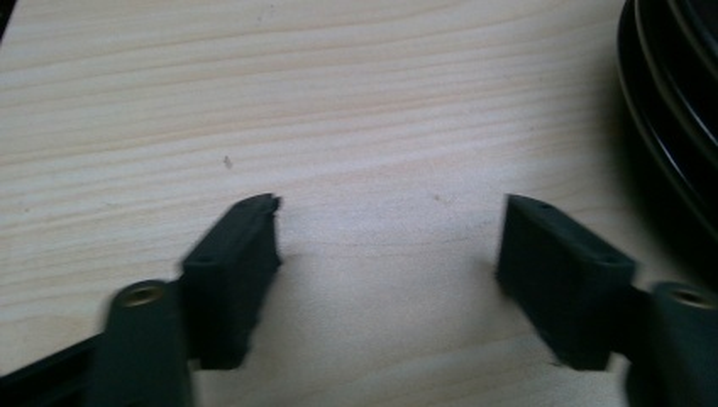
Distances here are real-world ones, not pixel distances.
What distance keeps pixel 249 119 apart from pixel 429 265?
8.3 cm

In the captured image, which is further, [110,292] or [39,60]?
[39,60]

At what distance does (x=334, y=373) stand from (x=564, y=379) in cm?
5.8

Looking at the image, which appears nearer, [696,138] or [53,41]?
[696,138]

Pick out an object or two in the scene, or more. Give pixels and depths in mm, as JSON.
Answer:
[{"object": "dark stacked rims", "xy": [673, 111], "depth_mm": 89}]

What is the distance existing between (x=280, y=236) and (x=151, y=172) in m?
0.052

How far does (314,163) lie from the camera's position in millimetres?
125

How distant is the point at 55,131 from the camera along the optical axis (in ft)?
0.434

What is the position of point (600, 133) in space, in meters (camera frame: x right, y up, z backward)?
(0.087, 0.026, -0.132)

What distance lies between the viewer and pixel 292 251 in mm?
110

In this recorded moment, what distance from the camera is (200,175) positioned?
0.403 feet

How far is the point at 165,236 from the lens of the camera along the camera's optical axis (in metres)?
0.112

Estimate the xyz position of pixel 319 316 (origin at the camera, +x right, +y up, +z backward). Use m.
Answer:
(-0.011, -0.031, -0.100)

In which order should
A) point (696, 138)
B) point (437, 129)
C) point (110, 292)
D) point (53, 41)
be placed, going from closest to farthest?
point (696, 138)
point (110, 292)
point (437, 129)
point (53, 41)

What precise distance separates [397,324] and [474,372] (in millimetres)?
23

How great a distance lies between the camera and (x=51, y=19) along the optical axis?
0.164 meters

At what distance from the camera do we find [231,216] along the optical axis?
0.084 metres

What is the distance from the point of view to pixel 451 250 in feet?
0.360
